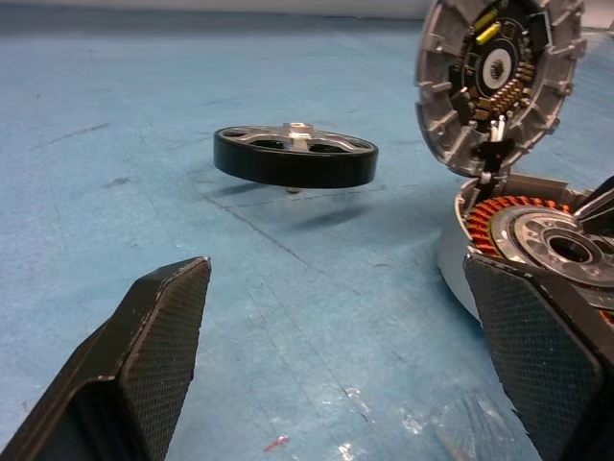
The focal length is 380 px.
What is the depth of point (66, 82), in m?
0.32
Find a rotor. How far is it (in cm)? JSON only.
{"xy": [295, 157], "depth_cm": 16.7}
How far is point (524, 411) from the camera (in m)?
0.08
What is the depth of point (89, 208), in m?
0.19
